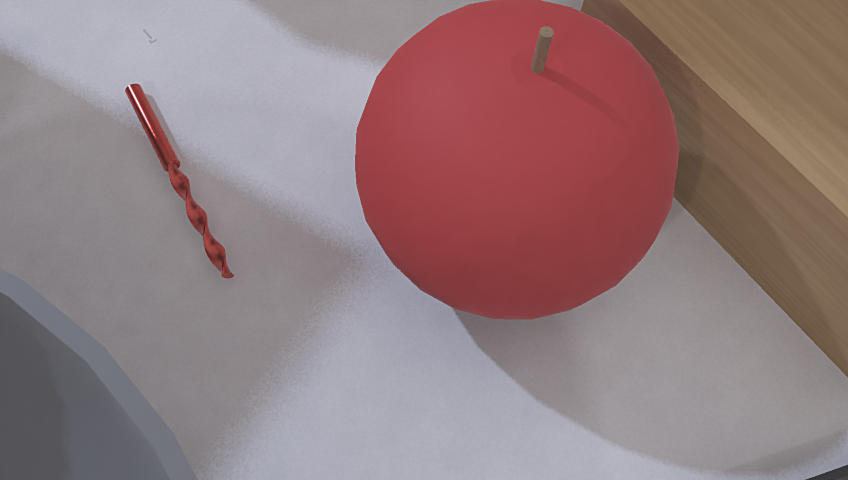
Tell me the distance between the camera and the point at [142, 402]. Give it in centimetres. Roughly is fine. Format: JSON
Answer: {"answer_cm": 11}
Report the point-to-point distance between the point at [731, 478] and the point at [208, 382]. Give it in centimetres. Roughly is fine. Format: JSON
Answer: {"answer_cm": 12}
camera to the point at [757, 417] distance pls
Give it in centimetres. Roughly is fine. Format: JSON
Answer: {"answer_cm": 19}
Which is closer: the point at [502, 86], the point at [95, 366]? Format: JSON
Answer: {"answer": "point at [95, 366]"}
